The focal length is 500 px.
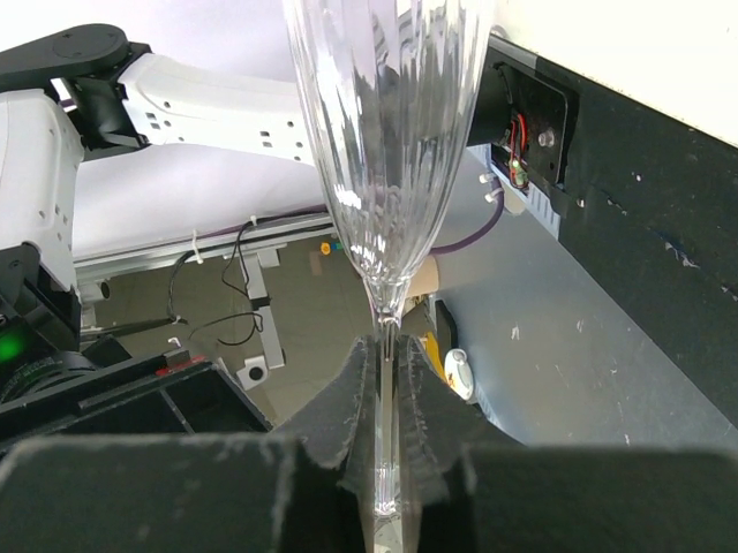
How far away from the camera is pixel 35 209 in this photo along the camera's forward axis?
32.8 centimetres

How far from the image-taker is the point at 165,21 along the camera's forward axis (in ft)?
2.044

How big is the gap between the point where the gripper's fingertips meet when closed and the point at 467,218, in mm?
492

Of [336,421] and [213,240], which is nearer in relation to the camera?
[336,421]

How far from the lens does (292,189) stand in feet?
2.554

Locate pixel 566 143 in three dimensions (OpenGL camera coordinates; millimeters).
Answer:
(142, 96, -349)

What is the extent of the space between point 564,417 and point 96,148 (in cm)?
49.6

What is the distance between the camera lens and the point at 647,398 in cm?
32.0

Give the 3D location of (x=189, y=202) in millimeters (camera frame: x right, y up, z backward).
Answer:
(-266, 111, -757)

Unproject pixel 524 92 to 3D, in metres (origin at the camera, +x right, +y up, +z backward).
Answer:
(0.124, 0.147, -0.390)

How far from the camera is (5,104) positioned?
38.9 cm

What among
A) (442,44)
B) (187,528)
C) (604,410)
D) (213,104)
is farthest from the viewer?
(213,104)

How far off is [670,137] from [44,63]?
1.472 feet

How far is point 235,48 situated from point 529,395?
1.848 ft

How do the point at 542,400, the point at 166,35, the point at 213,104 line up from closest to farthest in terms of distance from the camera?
the point at 213,104, the point at 542,400, the point at 166,35

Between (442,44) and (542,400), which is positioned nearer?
(442,44)

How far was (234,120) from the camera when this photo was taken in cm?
43.0

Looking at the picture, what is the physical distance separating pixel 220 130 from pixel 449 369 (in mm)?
495

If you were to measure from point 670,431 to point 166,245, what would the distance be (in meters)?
0.711

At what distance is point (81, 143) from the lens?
446 mm

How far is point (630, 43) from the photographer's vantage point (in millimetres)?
270

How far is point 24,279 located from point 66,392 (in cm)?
11.7

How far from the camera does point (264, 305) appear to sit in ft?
2.729

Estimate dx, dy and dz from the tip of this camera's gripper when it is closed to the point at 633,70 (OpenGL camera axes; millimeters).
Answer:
(142, 135, -122)

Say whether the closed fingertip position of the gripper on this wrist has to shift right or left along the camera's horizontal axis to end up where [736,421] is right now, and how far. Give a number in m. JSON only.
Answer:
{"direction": "right", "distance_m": 0.184}

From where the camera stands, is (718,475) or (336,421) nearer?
(718,475)

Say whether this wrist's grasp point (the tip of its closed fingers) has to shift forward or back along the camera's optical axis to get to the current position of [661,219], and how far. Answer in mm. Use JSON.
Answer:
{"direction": "forward", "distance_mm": 125}
